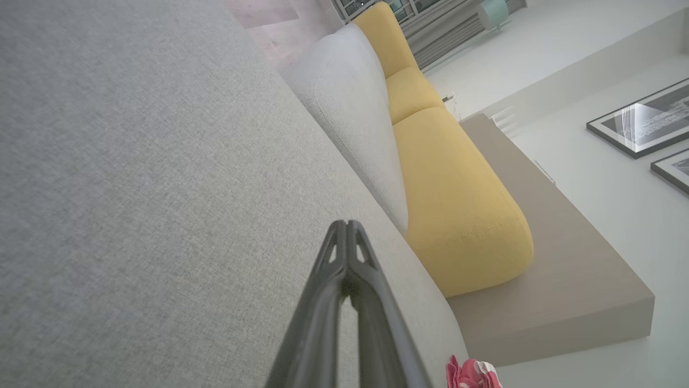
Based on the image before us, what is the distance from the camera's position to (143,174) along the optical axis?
0.513 feet

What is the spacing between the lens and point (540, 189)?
1.150 m

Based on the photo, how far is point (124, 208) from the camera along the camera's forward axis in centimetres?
14.1

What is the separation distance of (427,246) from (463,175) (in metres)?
0.332

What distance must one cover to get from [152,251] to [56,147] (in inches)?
2.75

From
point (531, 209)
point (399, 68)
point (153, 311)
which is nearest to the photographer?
point (153, 311)

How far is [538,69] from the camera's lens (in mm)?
1864

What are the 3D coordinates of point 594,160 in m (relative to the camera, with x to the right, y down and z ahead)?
(1.374, -0.245, 1.392)

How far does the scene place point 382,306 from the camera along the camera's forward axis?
0.215 feet

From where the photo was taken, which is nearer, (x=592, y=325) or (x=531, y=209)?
(x=592, y=325)

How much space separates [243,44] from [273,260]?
0.294 meters

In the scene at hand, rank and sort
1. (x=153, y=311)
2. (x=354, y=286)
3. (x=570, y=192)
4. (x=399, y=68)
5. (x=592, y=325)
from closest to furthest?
(x=354, y=286)
(x=153, y=311)
(x=592, y=325)
(x=570, y=192)
(x=399, y=68)

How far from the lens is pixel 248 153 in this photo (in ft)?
0.795

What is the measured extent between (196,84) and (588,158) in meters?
1.925

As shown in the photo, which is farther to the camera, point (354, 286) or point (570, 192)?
point (570, 192)

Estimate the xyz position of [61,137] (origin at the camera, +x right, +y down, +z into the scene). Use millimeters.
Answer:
(-147, -35, 128)

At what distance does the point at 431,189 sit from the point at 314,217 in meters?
0.838

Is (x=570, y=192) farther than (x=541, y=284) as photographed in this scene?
Yes

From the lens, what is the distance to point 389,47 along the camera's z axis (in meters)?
2.598

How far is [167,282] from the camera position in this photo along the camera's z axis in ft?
0.480

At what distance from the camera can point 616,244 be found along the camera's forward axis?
3.436 ft

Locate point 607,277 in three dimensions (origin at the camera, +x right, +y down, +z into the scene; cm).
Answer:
(81.4, 22.4, 77.6)

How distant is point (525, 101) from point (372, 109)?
1491 millimetres
